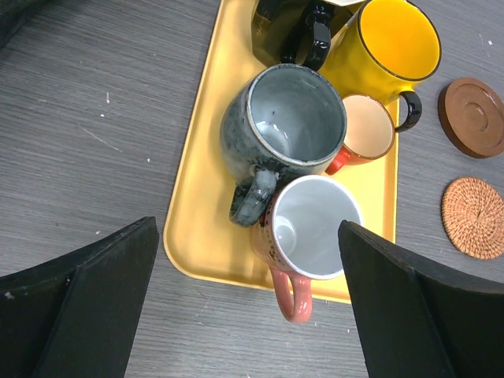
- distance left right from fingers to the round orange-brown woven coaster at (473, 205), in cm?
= 26.4 right
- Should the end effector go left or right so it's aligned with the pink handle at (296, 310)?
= right
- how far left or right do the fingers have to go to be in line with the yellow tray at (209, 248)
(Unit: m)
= 0.035 left
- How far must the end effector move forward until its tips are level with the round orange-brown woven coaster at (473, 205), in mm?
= 134
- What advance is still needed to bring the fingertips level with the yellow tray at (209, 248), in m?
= 0.048
